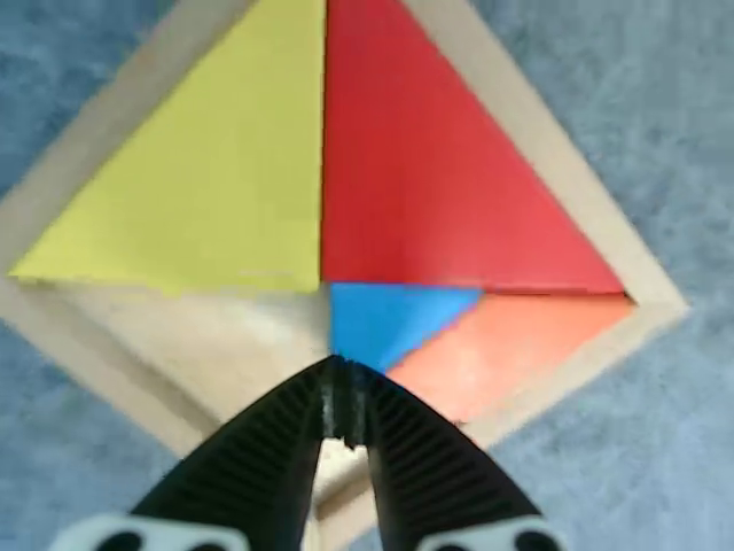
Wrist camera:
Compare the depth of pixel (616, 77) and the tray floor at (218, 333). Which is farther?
the tray floor at (218, 333)
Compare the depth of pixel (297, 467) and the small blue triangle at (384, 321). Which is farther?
the small blue triangle at (384, 321)
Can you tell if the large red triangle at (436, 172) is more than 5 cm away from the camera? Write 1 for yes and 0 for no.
1
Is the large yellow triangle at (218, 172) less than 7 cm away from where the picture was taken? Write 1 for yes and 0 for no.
0
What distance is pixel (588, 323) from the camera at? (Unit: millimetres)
roughly 121 mm
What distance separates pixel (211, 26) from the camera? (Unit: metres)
roughly 0.099 m
